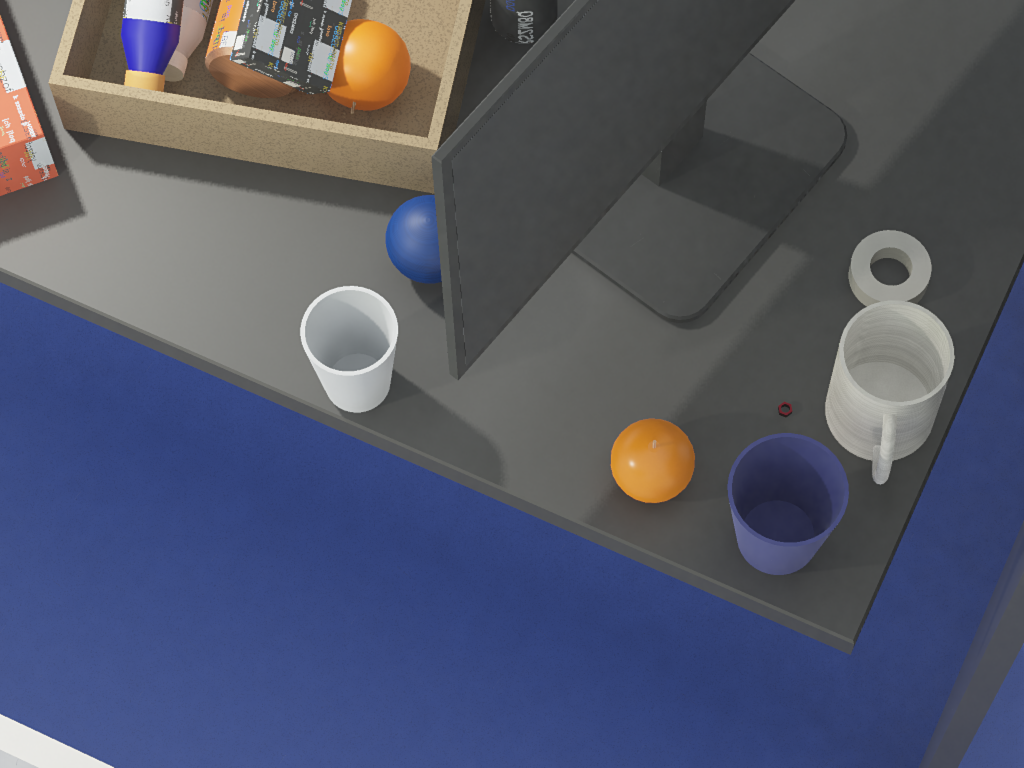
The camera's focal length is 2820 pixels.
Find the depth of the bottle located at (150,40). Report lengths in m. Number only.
2.14
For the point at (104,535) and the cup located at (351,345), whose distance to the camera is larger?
point at (104,535)
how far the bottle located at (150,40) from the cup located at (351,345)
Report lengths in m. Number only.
0.28
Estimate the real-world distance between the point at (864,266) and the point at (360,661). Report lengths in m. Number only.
0.84
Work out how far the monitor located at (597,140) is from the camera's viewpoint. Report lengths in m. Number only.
1.92
